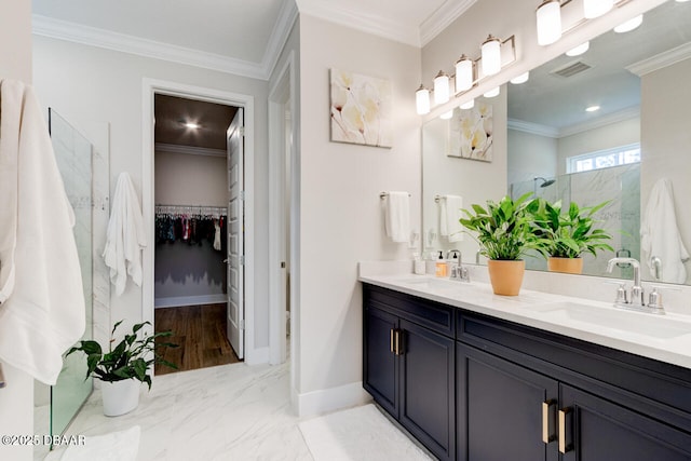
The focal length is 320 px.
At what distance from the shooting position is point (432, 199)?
95.3 inches

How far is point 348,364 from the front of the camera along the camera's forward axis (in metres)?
2.25

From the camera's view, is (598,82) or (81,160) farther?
(81,160)

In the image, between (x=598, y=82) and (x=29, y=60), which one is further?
(x=598, y=82)

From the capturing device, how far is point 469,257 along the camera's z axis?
2.16 m

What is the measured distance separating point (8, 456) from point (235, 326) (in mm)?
2369

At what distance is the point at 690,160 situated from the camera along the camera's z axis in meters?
1.21

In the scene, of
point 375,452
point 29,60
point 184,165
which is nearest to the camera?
point 29,60

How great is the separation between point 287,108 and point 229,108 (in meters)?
1.11

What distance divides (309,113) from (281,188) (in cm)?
97

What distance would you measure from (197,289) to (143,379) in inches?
153

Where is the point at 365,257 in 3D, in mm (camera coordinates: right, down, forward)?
(146, 197, 2309)

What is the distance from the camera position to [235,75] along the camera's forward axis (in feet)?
9.57

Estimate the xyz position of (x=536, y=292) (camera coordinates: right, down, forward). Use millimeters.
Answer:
(1028, 332, 1703)

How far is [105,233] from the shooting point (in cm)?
246

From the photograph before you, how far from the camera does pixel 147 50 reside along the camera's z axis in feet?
8.54

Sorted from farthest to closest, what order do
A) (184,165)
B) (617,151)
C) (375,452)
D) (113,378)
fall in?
1. (184,165)
2. (113,378)
3. (375,452)
4. (617,151)

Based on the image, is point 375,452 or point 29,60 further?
point 375,452

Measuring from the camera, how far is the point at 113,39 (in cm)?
250

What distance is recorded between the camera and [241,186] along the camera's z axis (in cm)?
298

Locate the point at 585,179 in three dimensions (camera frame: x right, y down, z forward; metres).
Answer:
(1.19, -0.25, 1.56)

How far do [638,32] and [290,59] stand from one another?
1944 mm

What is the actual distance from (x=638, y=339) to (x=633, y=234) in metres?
0.71
